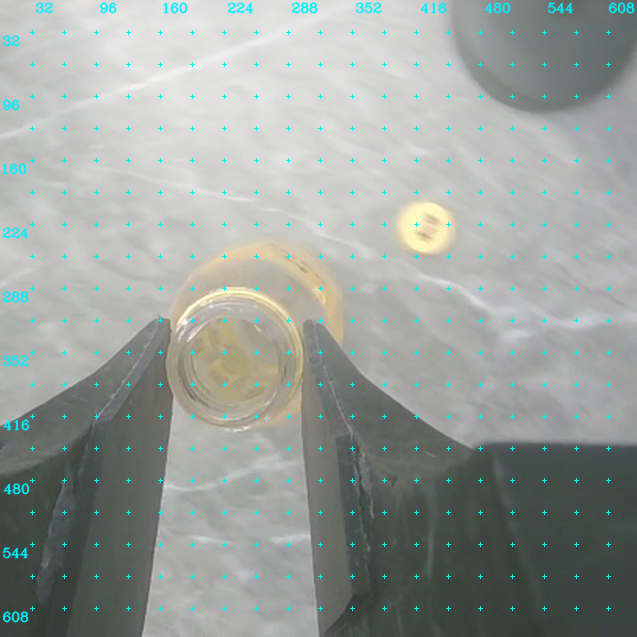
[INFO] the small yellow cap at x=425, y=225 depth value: 34.6 cm
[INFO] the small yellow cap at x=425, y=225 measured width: 3.6 cm
